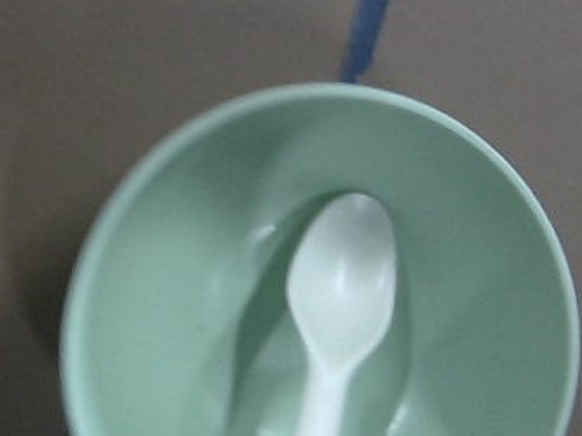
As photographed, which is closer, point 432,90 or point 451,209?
point 451,209

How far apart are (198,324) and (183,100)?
73mm

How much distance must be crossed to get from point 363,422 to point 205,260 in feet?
0.248

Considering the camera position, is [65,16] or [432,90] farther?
[432,90]

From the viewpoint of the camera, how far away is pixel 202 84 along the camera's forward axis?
26.4 centimetres

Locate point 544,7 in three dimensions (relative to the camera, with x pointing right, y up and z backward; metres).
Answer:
(0.087, 0.073, -0.284)

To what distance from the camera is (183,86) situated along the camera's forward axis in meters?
0.263

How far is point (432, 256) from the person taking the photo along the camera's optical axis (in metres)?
0.267

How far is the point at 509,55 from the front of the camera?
283 millimetres

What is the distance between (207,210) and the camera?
0.253 metres

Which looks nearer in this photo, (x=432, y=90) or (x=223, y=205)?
(x=223, y=205)

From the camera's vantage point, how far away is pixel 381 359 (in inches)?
10.77

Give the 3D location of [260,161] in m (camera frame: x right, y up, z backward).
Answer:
(-0.010, 0.017, -0.252)

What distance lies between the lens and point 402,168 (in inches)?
10.07

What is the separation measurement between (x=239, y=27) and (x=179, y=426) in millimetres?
129

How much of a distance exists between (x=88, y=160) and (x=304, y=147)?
0.229ft

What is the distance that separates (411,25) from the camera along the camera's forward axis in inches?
10.86

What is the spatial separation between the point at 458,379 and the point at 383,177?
7.0 centimetres

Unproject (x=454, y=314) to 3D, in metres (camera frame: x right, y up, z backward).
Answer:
(0.053, -0.031, -0.268)

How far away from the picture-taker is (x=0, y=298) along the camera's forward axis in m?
0.259
